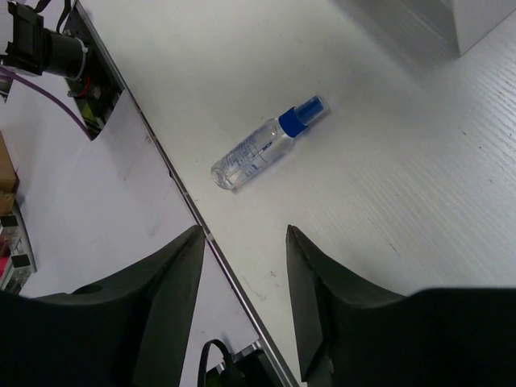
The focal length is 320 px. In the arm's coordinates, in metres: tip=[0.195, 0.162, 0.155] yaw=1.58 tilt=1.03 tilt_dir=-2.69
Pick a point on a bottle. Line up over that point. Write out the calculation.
Bottle: at (271, 141)
Spot straight below the gripper: (351, 217)
Gap right in the picture ≈ -0.064 m
Gap up in the picture ≈ 0.068 m
Picture right, in the arm's axes = (cos(yaw), sin(yaw)) = (cos(1.58), sin(1.58)) = (-0.009, 1.000)
Picture up, in the arm's axes = (-sin(yaw), cos(yaw)) = (-1.000, -0.009)
Move = gap right × picture right + gap up × picture up = -0.064 × (-0.009, 1.000) + 0.068 × (-1.000, -0.009) = (-0.067, -0.065) m
New position = tip + move = (0.195, 0.162) + (-0.067, -0.065) = (0.128, 0.097) m
Distance to move = √((-0.067)² + (-0.065)²) = 0.093 m
Already lined up (within 0.02 m)? 0.093 ≥ 0.02, so no
